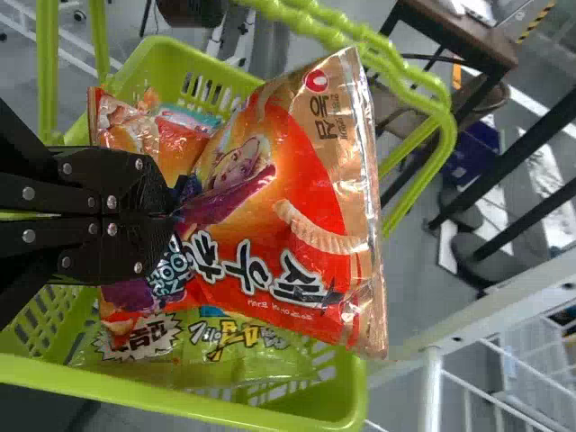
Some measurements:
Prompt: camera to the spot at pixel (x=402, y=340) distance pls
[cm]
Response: Looks like 144.3cm.

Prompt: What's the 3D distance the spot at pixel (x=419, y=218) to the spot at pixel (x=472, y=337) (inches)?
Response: They're about 74.6in apart.

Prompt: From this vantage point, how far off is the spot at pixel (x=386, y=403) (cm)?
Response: I'd say 126.6cm.

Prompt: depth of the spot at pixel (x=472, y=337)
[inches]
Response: Roughly 8.5in from the viewpoint.

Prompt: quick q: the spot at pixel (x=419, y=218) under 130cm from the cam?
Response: no

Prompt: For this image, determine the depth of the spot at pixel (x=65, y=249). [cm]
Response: It's about 11.3cm away.

